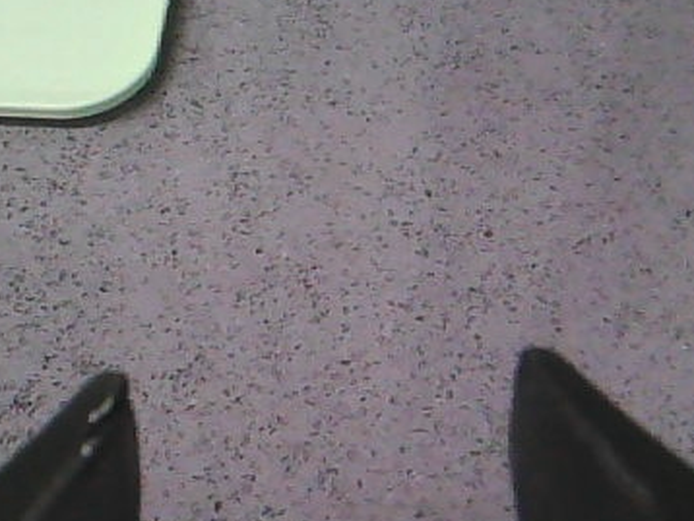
what is distance of pixel (x=206, y=349) to the camera 31.6 cm
What's the camera depth reading for pixel (x=574, y=492)? 9.4 cm
Who's closer to the camera, pixel (x=95, y=465) or pixel (x=6, y=183)? pixel (x=95, y=465)
the depth at pixel (x=355, y=303)? 32.7 cm
Between pixel (x=572, y=520) and pixel (x=324, y=467), which is at greater depth? pixel (x=324, y=467)
Distance between pixel (x=206, y=349) and pixel (x=6, y=183) please 10.3 cm
Distance from pixel (x=574, y=492) to pixel (x=572, y=520)? 0.3 cm
